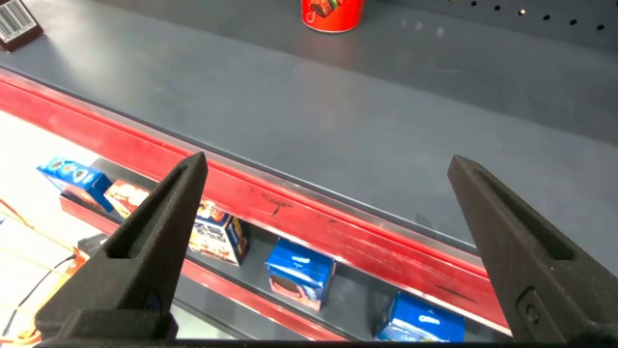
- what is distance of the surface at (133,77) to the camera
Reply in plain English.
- The surface at (133,77) lies at roughly 32 cm from the camera.
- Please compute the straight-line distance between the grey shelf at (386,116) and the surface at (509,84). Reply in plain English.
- The grey shelf at (386,116) and the surface at (509,84) are 15 cm apart.
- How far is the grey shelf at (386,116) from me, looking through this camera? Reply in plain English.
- The grey shelf at (386,116) is at a depth of 30 cm.
